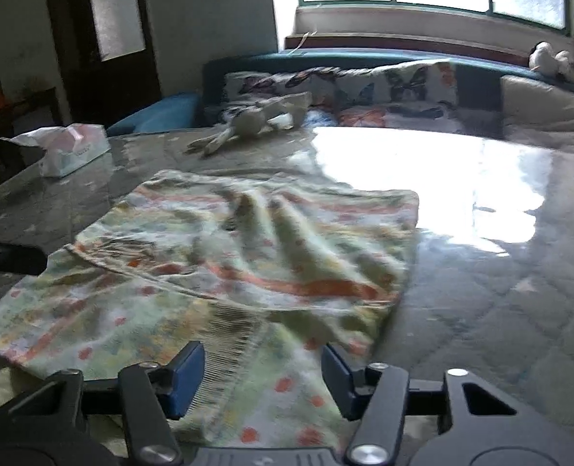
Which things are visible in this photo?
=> Patterned fabric, grey quilted surface, black gripper fingers, cushions, dark blue backrest, tissue-like pack, window.
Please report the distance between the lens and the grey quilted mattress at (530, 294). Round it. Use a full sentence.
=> Relative to the camera, the grey quilted mattress at (530, 294) sits at a depth of 0.2 m.
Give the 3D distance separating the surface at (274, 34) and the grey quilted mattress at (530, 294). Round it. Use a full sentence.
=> Going straight from the surface at (274, 34) to the grey quilted mattress at (530, 294) covers 1.9 m.
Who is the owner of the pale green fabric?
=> The owner of the fabric cannot be determined from the photo.
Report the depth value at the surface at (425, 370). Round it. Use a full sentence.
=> As far as I can tell, the surface at (425, 370) is 0.2 m from the camera.
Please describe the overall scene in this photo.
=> A pale green cloth garment or piece of fabric with reddish patterns lies on a grey quilted surface, with black gripper fingers visible at the bottom of the view. Patterned cushions and a dark blue padded backrest appear behind it. Bright light from the window area reflects off the quilted surface.
